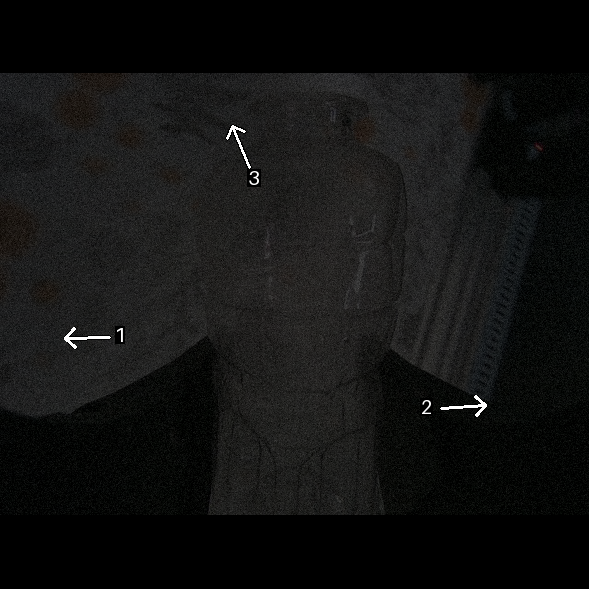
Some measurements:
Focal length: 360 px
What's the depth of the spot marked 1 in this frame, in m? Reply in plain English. Approximately 0.270 meters.
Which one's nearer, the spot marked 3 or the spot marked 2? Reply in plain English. The spot marked 2 is nearer the lens.
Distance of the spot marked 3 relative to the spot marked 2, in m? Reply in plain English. 0.315 meters or so.
